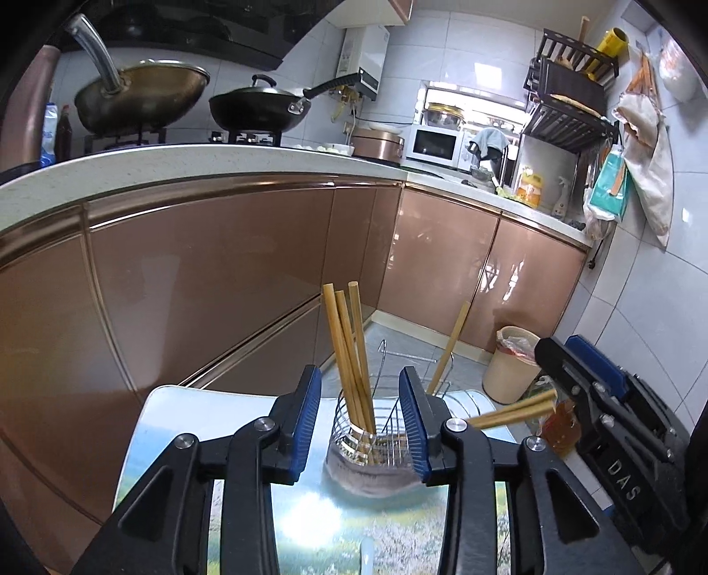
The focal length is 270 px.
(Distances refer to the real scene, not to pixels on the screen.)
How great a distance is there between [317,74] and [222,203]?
120.4 centimetres

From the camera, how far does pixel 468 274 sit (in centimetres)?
112.9

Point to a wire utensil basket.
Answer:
[371, 437]

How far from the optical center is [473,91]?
1210 millimetres

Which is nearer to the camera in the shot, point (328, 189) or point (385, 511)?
point (385, 511)

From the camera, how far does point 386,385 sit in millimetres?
1053

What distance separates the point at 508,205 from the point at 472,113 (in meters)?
0.89

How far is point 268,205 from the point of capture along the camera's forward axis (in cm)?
45.2

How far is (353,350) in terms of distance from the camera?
0.810ft

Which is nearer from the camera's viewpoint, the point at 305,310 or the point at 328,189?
the point at 328,189

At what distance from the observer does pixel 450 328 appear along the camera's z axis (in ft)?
4.16

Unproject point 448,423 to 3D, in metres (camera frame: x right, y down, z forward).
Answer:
(0.029, 0.040, 0.080)

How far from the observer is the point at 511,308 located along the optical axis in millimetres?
1093

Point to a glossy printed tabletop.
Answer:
(309, 522)

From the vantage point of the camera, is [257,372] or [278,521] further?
[257,372]

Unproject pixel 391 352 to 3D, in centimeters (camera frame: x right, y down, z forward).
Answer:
(14.7, 23.0, 122.0)

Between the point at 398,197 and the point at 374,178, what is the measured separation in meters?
0.33

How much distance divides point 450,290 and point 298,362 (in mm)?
759

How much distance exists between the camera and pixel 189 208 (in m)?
0.30
